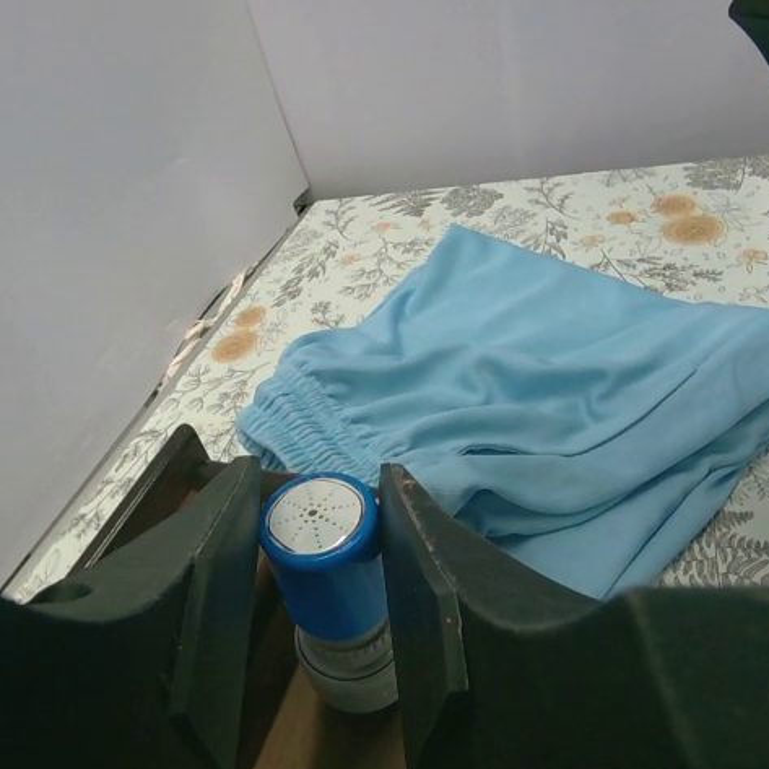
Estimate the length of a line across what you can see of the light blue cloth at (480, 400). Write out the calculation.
Real size ≈ 24.0 cm
Edge pixels: (285, 352), (744, 465)
Size in pixels = sqrt((744 - 285)^2 + (465 - 352)^2) = 473 px
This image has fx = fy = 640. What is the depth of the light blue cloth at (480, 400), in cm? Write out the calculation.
Distance = focal length * real size / size in pixels = 640 * 24.0 / 473 = 32.5 cm
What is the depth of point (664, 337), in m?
0.335
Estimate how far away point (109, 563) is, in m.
0.086
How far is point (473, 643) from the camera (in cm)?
6.1
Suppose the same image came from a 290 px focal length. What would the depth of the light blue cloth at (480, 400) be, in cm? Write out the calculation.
Distance = focal length * real size / size in pixels = 290 * 24.0 / 473 = 14.7 cm
